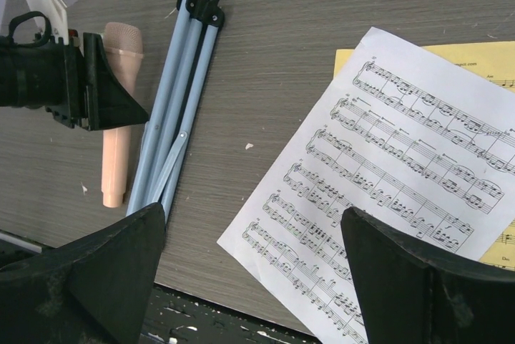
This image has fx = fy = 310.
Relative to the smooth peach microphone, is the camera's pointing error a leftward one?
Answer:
No.
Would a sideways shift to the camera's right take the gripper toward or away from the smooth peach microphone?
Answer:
Away from.
